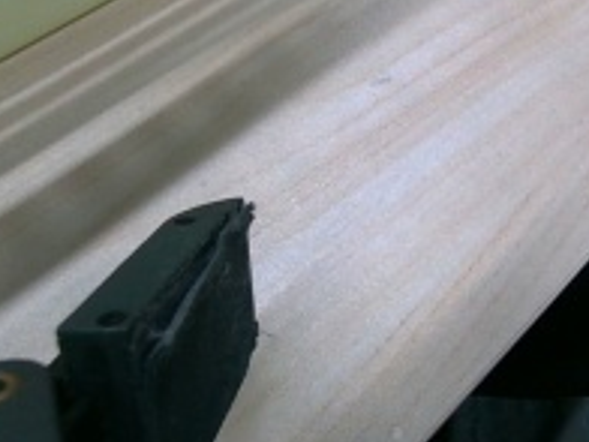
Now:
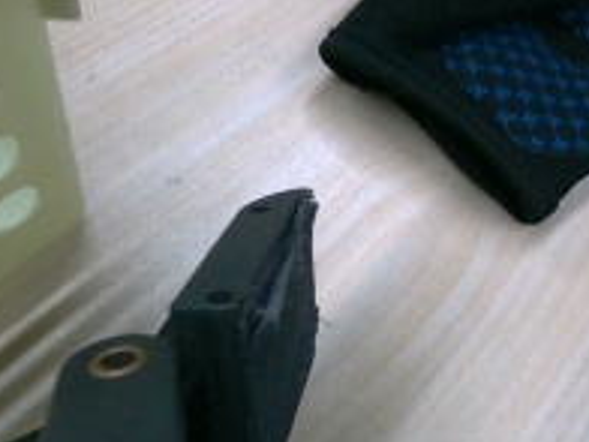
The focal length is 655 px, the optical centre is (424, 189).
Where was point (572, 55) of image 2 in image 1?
out of view
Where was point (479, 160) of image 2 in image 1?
out of view
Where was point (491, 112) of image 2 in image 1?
out of view
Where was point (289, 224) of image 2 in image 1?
on the gripper
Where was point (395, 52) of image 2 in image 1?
out of view
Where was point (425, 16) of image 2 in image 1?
out of view
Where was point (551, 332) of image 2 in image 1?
out of view
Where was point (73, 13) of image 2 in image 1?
out of view
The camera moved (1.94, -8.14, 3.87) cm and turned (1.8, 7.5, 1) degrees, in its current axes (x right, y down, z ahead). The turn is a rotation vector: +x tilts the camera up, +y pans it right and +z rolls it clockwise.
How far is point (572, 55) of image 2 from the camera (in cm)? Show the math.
Same point in image 1: out of view, so can't triangulate
Depth ≈ 18.3 cm
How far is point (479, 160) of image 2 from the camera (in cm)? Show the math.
Same point in image 1: out of view, so can't triangulate
Depth ≈ 15.6 cm
